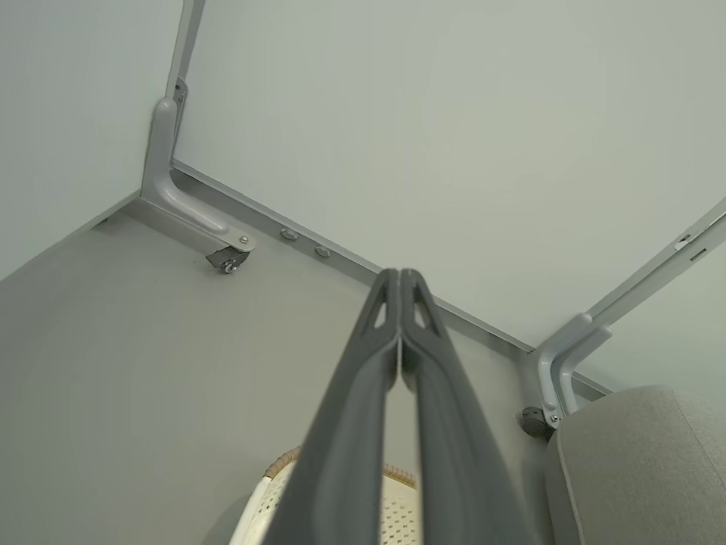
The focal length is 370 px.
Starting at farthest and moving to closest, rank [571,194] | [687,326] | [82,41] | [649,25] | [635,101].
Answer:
[687,326] > [571,194] > [635,101] > [649,25] > [82,41]

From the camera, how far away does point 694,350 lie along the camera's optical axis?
0.795 m

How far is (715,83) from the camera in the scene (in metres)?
0.495

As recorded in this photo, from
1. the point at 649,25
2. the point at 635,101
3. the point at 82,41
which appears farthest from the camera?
the point at 635,101

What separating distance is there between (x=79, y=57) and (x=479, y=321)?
0.797 m

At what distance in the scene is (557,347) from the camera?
2.738 feet

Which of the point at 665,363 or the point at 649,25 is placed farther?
the point at 665,363

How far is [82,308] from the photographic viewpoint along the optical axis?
1.764 feet

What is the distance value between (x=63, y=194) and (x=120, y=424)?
284mm

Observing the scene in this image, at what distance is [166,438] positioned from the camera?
48.0 centimetres

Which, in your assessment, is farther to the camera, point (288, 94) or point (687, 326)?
point (687, 326)

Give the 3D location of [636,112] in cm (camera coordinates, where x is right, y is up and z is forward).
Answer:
(43.0, 25.2, 54.0)

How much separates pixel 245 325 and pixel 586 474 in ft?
1.946

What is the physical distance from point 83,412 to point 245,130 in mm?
481

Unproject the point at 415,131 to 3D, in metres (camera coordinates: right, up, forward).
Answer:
(0.089, 0.237, 0.615)

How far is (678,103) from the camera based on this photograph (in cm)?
52.1

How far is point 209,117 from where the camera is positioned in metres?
0.656

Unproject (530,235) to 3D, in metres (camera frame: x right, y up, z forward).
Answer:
(0.324, 0.072, 0.696)

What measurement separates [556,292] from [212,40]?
30.95 inches

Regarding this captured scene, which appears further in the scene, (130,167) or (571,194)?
(571,194)

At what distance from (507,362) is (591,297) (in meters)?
0.251

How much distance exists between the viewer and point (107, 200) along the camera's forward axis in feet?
1.795

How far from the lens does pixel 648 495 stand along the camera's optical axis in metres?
0.457
